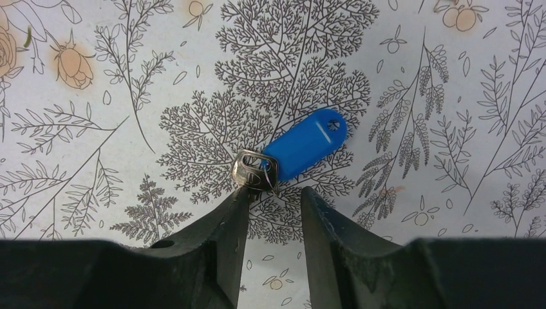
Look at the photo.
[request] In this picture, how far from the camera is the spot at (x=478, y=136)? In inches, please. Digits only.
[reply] 5.9
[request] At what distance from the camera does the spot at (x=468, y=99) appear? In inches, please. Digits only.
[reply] 5.7
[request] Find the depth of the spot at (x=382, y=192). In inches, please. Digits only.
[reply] 6.1
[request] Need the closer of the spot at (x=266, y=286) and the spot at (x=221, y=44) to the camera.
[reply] spot at (x=221, y=44)
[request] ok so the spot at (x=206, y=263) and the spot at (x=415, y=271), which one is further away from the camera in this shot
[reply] spot at (x=206, y=263)
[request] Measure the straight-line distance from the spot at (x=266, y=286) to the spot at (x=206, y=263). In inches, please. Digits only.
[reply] 4.8
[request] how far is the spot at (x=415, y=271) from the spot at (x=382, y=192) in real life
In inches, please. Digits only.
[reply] 5.1
